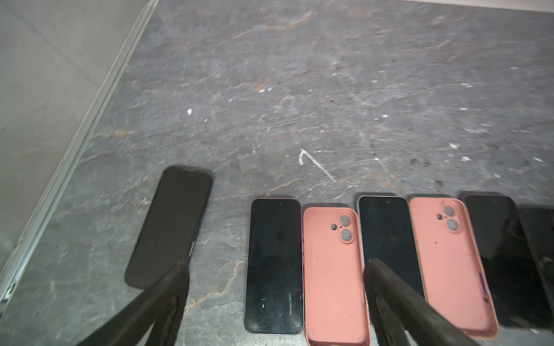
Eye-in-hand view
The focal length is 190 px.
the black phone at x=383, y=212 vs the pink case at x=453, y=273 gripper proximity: The black phone.
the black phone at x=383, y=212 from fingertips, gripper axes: 5.9 inches right, then 3.4 inches down, then 5.8 inches forward.
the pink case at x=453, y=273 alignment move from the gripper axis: 8.9 inches right, then 5.5 inches down.
